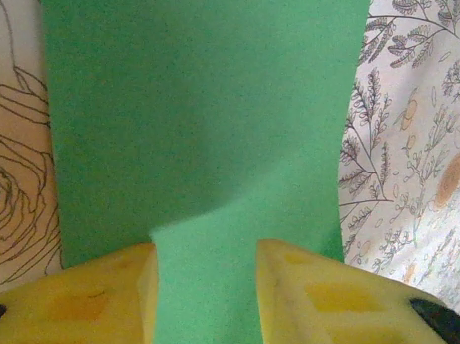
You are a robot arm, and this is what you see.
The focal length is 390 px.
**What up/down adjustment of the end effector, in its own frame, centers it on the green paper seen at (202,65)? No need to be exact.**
The gripper should go 5 cm up.

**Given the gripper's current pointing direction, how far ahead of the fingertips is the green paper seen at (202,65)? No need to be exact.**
About 1 cm, forward only.

